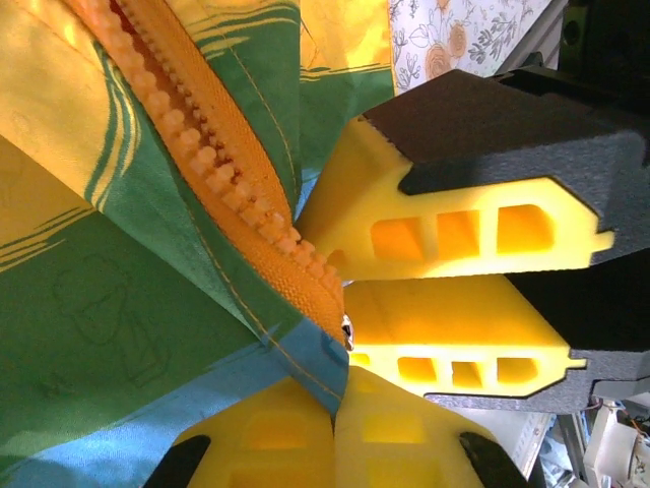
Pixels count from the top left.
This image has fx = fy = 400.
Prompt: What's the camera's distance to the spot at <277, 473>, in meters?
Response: 0.059 m or so.

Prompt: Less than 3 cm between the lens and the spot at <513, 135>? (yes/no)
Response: No.

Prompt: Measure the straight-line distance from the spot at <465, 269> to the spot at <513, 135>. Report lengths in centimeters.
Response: Estimated: 2.7 cm.

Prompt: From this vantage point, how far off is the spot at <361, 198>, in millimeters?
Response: About 76 mm.

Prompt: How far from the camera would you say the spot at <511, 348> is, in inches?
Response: Maybe 3.7 in.

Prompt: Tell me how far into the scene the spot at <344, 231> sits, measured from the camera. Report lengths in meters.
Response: I'd say 0.081 m.

